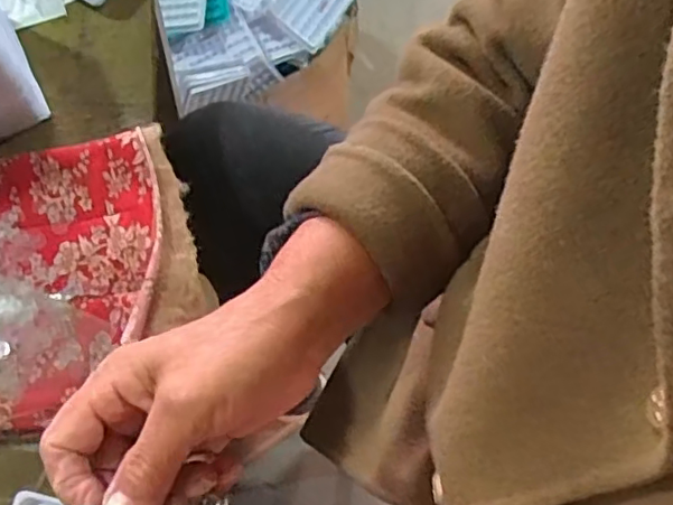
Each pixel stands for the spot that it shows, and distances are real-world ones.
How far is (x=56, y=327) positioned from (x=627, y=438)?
274mm

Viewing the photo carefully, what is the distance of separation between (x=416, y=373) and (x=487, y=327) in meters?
0.188

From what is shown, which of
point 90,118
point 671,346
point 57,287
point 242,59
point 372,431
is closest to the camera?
point 671,346

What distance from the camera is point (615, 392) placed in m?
0.233

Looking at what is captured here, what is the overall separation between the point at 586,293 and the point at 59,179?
0.290 m

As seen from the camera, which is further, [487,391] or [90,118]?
[90,118]

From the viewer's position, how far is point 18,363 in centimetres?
33.9

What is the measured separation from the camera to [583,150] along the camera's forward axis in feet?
0.733

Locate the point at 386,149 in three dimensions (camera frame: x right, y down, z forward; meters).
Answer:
(0.022, -0.049, 0.322)

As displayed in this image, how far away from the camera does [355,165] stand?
1.043 ft

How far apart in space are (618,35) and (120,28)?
0.332 metres

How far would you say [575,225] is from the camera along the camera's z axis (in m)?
0.228

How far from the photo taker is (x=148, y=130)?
0.391 m

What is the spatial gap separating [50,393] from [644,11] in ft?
1.016

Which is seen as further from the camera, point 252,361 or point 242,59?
point 242,59

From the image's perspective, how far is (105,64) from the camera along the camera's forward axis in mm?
427

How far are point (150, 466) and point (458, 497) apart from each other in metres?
0.120

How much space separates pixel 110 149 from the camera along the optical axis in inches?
15.12

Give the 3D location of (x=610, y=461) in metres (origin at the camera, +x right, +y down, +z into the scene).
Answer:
(0.089, 0.069, 0.233)

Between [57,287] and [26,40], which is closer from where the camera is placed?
[57,287]

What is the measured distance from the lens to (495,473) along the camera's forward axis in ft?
0.828

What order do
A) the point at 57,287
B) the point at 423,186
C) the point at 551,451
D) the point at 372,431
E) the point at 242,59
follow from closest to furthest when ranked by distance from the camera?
1. the point at 551,451
2. the point at 423,186
3. the point at 57,287
4. the point at 372,431
5. the point at 242,59

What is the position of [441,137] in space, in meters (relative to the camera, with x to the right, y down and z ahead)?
(0.049, -0.056, 0.333)
